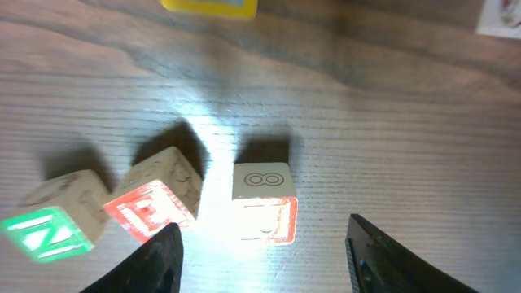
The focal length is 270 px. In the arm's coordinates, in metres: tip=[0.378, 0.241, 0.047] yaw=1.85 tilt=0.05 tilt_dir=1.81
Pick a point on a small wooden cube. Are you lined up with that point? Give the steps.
Small wooden cube: at (54, 226)
Going straight down, the gripper lands at: (254, 193)
Offset right in the image ≈ -0.091 m
Offset up in the image ≈ -0.012 m
Image right, in the arm's axes = (cos(yaw), sin(yaw)) = (cos(1.85), sin(1.85)) = (-0.276, 0.961)
Image up, in the arm's axes = (-sin(yaw), cos(yaw)) = (-0.961, -0.276)
Move = offset right × image right + offset up × image up = -0.091 × (-0.276, 0.961) + (-0.012) × (-0.961, -0.276) = (0.037, -0.084) m
New position = tip + move = (0.378, 0.241) + (0.037, -0.084) = (0.415, 0.157) m
Distance to move = √(0.037² + (-0.084)²) = 0.092 m
Lined up (within 0.02 m)? 0.092 ≥ 0.02, so no
